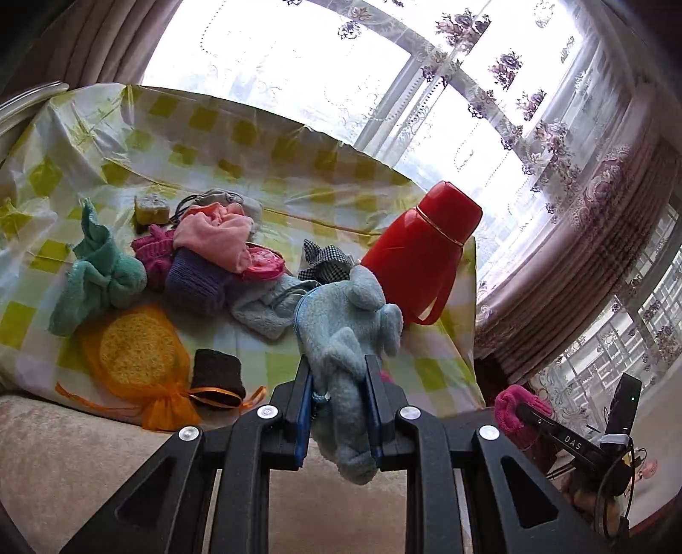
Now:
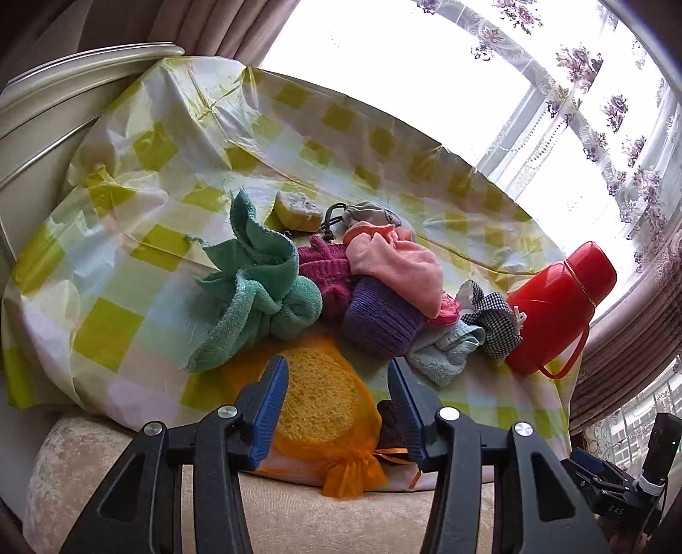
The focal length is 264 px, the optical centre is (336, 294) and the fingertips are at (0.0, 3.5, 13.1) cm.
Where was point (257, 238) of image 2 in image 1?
[93, 231]
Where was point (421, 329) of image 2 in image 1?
[231, 285]
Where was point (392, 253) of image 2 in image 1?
[202, 224]
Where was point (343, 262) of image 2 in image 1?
[169, 241]
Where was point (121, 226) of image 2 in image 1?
[23, 245]
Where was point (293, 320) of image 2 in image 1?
[119, 289]
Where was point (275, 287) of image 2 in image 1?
[103, 265]
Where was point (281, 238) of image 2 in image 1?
[103, 228]
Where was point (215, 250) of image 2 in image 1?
[76, 248]
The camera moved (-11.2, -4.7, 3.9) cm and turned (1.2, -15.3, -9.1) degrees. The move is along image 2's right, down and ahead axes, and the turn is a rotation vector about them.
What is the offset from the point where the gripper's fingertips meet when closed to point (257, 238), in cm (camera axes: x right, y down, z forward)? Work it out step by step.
Match in image 1: (93, 231)
Lens distortion: too large to triangulate
Depth by eye ≈ 17.7 cm
Right of the camera ≈ -5.5 cm
Down from the camera ≈ -4.0 cm
Offset = (right, down, depth) − fingertips = (-5.5, -4.0, 17.7) − (0.0, 3.5, 13.1) = (-5.5, -7.5, 4.6) cm
Between the fingers? no
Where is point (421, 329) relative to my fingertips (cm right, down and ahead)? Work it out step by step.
Match in image 1: (231, 285)
Lens distortion: too large to triangulate
Depth by eye ≈ 25.9 cm
Right of the camera ≈ 8.8 cm
Down from the camera ≈ 3.6 cm
Offset = (right, down, depth) − fingertips = (8.8, 3.6, 25.9) − (0.0, 3.5, 13.1) = (8.8, 0.1, 12.8) cm
Between the fingers? no
